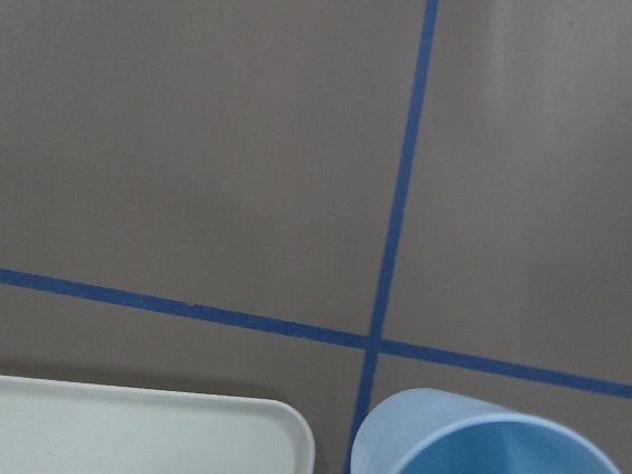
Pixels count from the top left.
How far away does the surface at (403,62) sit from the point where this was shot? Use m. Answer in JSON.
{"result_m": 0.408}
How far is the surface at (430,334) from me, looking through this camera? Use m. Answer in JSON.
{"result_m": 0.372}
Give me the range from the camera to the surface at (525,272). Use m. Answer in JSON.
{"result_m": 0.388}
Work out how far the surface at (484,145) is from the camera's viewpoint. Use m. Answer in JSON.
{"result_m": 0.403}
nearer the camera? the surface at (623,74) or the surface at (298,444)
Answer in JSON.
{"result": "surface at (298,444)"}
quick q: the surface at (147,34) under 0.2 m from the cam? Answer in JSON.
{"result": false}
